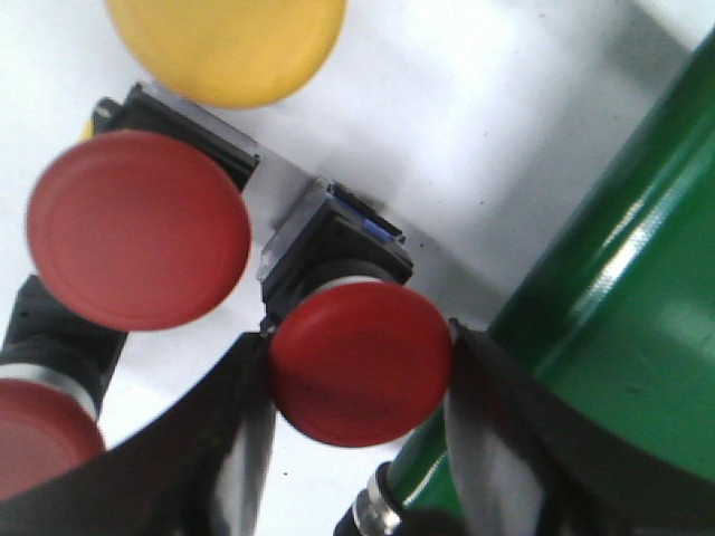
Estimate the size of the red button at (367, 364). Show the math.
Actual size ≈ 3.8 cm
Endpoints: (270, 364), (450, 364)
Size in pixels = 450 - 270 = 180 px
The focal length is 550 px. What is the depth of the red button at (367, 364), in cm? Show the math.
Depth = focal length × actual size / size in pixels = 550 × 3.8 / 180 = 11.6 cm
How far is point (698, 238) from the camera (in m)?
0.127
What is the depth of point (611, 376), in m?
0.139
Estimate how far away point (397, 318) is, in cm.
11.2
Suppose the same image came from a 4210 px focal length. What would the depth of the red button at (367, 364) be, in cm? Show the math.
Depth = focal length × actual size / size in pixels = 4210 × 3.8 / 180 = 88.9 cm
